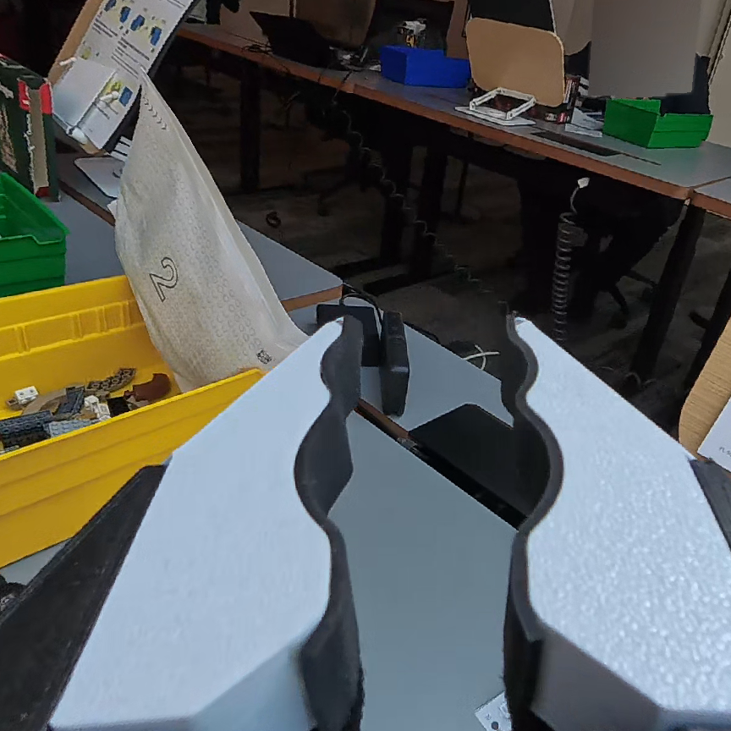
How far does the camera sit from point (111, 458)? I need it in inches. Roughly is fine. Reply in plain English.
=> Somewhere near 20 inches.
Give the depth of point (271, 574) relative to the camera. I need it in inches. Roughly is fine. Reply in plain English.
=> 3 inches.
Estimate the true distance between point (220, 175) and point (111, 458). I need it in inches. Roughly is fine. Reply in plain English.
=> 136 inches or so.
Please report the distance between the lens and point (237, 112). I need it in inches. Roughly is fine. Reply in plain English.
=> 189 inches, roughly.
